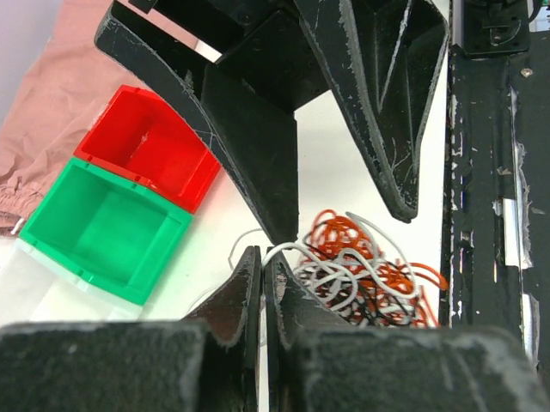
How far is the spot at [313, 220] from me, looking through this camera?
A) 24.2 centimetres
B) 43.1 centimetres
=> B) 43.1 centimetres
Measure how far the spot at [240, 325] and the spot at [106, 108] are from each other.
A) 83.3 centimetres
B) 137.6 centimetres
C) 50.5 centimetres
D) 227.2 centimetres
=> C) 50.5 centimetres
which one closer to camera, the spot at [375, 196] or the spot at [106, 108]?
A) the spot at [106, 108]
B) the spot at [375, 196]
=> B) the spot at [375, 196]
